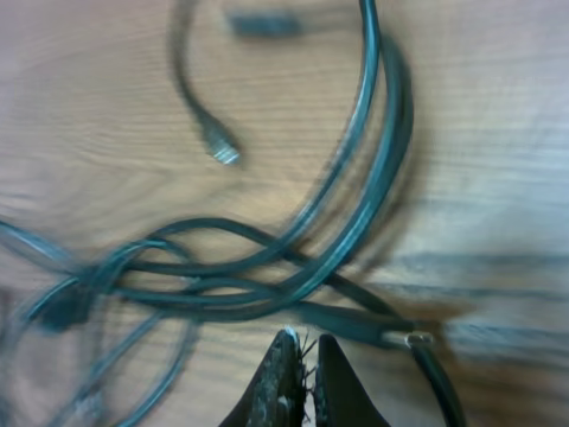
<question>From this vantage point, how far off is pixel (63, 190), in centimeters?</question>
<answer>approximately 25.8 centimeters</answer>
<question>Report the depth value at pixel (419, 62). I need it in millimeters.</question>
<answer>approximately 147 millimeters</answer>
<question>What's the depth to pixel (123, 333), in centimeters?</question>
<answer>approximately 19.6 centimeters</answer>
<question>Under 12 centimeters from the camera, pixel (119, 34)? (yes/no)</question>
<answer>no</answer>
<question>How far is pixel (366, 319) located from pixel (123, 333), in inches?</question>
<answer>approximately 5.0 inches</answer>
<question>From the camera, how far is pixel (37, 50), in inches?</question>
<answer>approximately 13.3 inches</answer>
